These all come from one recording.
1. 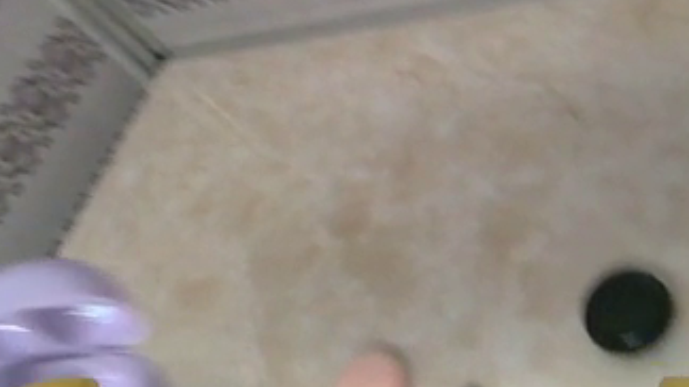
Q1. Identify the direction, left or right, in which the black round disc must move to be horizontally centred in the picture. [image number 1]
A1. Left

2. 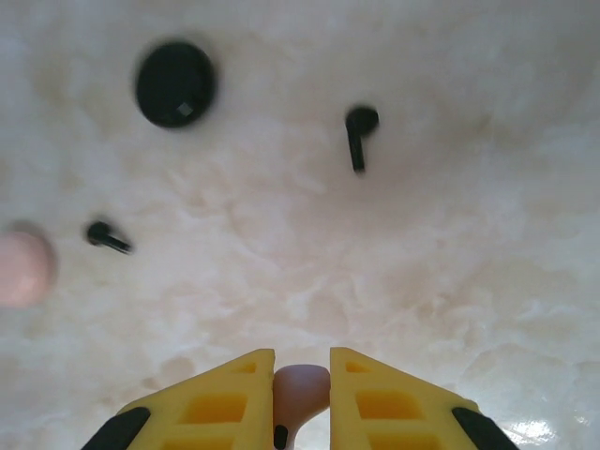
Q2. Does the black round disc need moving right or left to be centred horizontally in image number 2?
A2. Right

